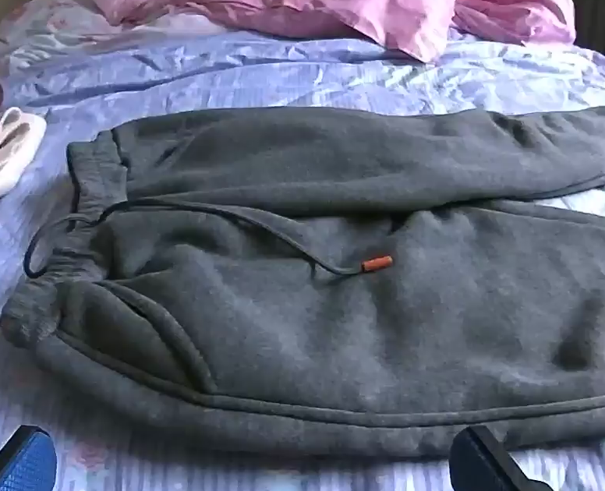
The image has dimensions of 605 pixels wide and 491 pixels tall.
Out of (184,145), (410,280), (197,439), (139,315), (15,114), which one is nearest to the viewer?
(197,439)

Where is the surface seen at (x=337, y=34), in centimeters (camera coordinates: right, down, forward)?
(6.2, -33.7, 71.6)

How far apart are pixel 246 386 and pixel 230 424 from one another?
0.062 ft

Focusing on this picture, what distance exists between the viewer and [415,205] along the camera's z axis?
338mm

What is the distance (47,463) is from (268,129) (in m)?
0.332

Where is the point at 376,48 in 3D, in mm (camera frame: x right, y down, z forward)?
(117, -303, 692)

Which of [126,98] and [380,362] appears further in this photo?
[126,98]

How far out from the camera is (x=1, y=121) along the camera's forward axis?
41.2 cm

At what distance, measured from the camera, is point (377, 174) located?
353 millimetres

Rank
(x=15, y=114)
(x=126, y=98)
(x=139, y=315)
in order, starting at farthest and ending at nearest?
(x=126, y=98) → (x=15, y=114) → (x=139, y=315)

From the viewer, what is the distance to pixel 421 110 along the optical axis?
54.1 centimetres

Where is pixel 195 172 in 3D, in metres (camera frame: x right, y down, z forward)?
(-0.082, -0.058, 0.366)

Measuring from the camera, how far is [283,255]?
29.6cm

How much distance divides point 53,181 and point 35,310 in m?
0.235

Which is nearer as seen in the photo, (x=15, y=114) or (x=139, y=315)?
(x=139, y=315)

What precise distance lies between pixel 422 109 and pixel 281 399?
1.413 feet

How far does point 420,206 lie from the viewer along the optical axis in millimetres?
340

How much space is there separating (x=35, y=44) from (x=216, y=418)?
3.273 feet

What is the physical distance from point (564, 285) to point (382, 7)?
1.886ft

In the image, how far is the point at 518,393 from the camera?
0.225 metres

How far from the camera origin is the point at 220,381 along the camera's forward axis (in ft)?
0.681

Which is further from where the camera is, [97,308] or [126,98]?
[126,98]

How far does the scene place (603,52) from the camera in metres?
1.762
